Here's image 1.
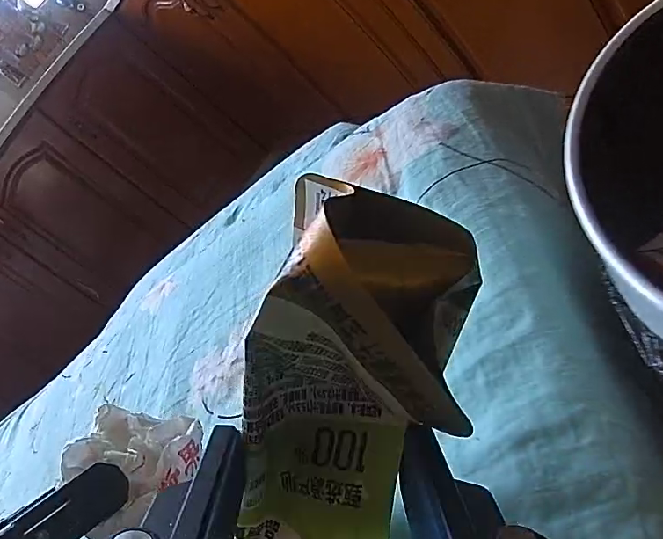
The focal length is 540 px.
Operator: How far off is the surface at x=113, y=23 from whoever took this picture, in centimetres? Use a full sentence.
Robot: The distance from the camera to the surface at x=113, y=23 comes out to 132.9 cm.
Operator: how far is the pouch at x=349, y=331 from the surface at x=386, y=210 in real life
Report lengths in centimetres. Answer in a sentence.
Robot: The surface at x=386, y=210 and the pouch at x=349, y=331 are 2.6 cm apart.
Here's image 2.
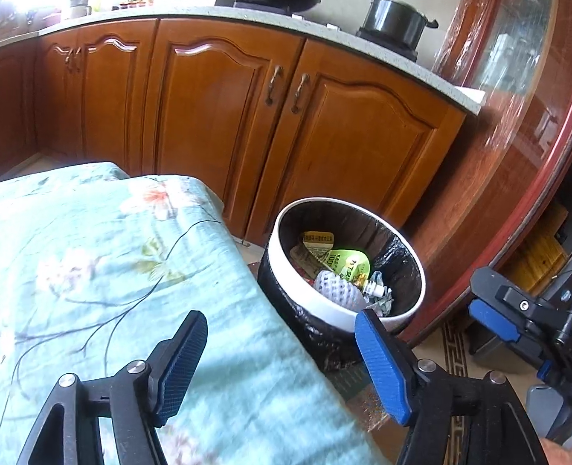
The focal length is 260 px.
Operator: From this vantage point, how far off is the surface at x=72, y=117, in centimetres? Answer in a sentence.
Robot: The camera sees the surface at x=72, y=117 at a depth of 77.9 cm.
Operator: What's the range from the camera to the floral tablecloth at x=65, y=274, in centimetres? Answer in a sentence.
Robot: The scene depth at the floral tablecloth at x=65, y=274 is 17.8 cm.
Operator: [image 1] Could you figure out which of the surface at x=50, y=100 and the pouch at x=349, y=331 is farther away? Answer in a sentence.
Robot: Between the surface at x=50, y=100 and the pouch at x=349, y=331, the one lying at greater depth is the surface at x=50, y=100.
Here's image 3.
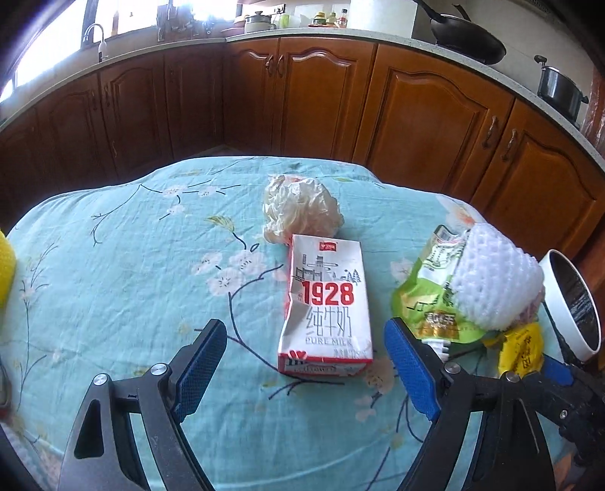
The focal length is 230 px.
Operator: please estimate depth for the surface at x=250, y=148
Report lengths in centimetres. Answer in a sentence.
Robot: The z-distance from the camera to the surface at x=250, y=148 is 115.3 cm.
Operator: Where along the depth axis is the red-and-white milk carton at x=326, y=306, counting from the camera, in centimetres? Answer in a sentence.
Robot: From the viewpoint of this photo, the red-and-white milk carton at x=326, y=306 is 13.6 cm away.
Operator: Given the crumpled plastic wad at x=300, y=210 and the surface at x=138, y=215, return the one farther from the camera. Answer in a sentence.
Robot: Comparing the surface at x=138, y=215 and the crumpled plastic wad at x=300, y=210, the more distant object is the surface at x=138, y=215.
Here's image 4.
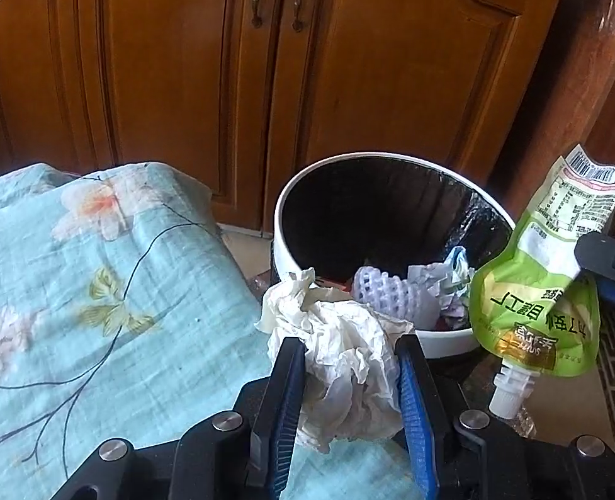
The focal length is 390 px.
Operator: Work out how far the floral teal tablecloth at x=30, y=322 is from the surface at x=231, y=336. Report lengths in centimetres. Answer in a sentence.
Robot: distance from the floral teal tablecloth at x=30, y=322 to the surface at x=231, y=336 is roughly 14.3 cm
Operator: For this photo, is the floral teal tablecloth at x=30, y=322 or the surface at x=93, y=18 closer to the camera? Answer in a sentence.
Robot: Of the floral teal tablecloth at x=30, y=322 and the surface at x=93, y=18, the lower depth value goes to the floral teal tablecloth at x=30, y=322.
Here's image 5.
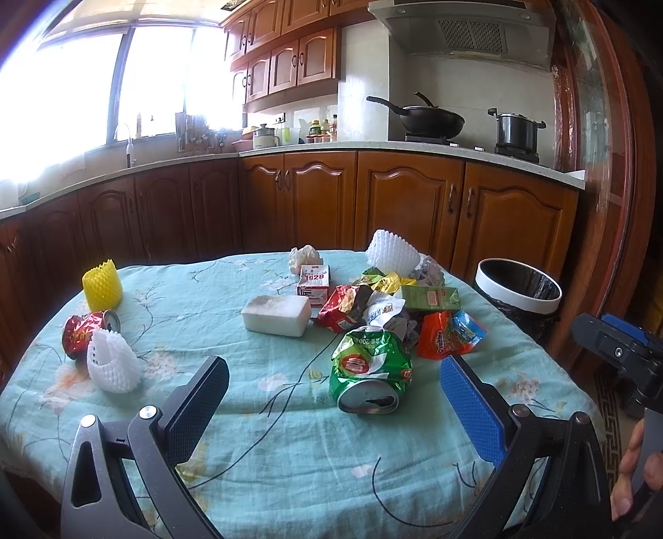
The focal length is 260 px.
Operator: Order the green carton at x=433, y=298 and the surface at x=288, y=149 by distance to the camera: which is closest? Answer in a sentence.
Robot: Of the green carton at x=433, y=298 and the surface at x=288, y=149, the shallower in depth is the green carton at x=433, y=298.
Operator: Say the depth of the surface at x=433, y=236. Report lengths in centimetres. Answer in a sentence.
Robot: From where the picture was taken, the surface at x=433, y=236 is about 98.1 cm away.
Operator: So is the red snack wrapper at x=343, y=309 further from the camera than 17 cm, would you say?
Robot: yep
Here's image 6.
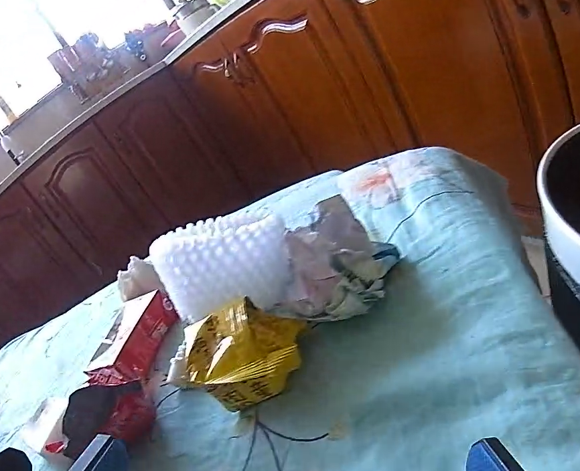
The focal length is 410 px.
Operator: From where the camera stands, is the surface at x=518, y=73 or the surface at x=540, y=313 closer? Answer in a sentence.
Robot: In the depth comparison of the surface at x=518, y=73 and the surface at x=540, y=313, the closer one is the surface at x=540, y=313.
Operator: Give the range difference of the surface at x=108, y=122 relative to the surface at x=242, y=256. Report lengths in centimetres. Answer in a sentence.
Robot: The depth of the surface at x=108, y=122 exceeds that of the surface at x=242, y=256 by 113.1 cm.
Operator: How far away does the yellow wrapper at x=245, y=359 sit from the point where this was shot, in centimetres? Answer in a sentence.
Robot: Relative to the camera, the yellow wrapper at x=245, y=359 sits at a depth of 19.1 cm.
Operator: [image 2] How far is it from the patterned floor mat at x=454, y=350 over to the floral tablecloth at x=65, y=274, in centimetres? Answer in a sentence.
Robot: The patterned floor mat at x=454, y=350 and the floral tablecloth at x=65, y=274 sit about 131.6 cm from each other.
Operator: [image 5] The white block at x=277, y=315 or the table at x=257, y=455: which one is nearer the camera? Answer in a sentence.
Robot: Of the white block at x=277, y=315 and the table at x=257, y=455, the camera is closer to the table.
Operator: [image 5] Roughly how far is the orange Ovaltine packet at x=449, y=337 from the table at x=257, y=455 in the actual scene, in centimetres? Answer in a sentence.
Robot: A straight line from the orange Ovaltine packet at x=449, y=337 to the table at x=257, y=455 would be 26.7 cm long.
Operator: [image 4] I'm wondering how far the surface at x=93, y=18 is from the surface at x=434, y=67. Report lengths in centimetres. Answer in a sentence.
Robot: A straight line from the surface at x=434, y=67 to the surface at x=93, y=18 would be 62.5 cm long.
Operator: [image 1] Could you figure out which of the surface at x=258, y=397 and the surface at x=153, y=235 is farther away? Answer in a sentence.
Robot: Of the two, the surface at x=258, y=397 and the surface at x=153, y=235, the farther is the surface at x=153, y=235.
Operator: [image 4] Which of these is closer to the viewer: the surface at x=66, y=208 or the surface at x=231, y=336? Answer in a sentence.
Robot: Between the surface at x=66, y=208 and the surface at x=231, y=336, the one more in the foreground is the surface at x=231, y=336.
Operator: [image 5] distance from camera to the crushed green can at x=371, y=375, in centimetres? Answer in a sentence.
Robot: The distance from the camera to the crushed green can at x=371, y=375 is 24.3 cm.
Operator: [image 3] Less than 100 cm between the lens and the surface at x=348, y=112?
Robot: yep
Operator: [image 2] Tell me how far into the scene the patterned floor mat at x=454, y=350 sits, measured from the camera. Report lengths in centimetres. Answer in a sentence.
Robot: The distance between the lens and the patterned floor mat at x=454, y=350 is 94.1 cm.
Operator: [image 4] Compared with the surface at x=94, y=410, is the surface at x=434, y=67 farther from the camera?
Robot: yep
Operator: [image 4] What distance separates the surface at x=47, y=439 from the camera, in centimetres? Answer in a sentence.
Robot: In camera coordinates, the surface at x=47, y=439 has a depth of 16.5 cm.
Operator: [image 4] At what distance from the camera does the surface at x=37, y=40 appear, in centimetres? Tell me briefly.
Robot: The depth of the surface at x=37, y=40 is 62.4 cm.
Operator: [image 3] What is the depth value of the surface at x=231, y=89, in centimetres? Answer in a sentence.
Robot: From the lens, the surface at x=231, y=89 is about 99.2 cm away.
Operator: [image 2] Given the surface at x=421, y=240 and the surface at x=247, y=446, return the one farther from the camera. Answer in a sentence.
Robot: Of the surface at x=421, y=240 and the surface at x=247, y=446, the one with the larger depth is the surface at x=421, y=240.
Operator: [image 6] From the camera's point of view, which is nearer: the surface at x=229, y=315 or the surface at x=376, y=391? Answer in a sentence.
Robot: The nearer to the camera, of the surface at x=229, y=315 and the surface at x=376, y=391, is the surface at x=376, y=391.
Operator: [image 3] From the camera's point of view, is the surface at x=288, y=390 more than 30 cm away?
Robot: nope
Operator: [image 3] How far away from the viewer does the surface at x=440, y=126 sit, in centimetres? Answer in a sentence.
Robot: Looking through the camera, the surface at x=440, y=126 is about 52.0 cm away.
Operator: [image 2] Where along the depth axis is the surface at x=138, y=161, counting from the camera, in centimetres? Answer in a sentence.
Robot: The camera sees the surface at x=138, y=161 at a depth of 80.7 cm.
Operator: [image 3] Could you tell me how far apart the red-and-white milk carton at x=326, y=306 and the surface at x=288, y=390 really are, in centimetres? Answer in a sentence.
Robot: The vector from the red-and-white milk carton at x=326, y=306 to the surface at x=288, y=390 has a length of 6.0 cm.
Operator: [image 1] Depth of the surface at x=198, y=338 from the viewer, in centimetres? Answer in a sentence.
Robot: The camera is separated from the surface at x=198, y=338 by 33.8 cm.
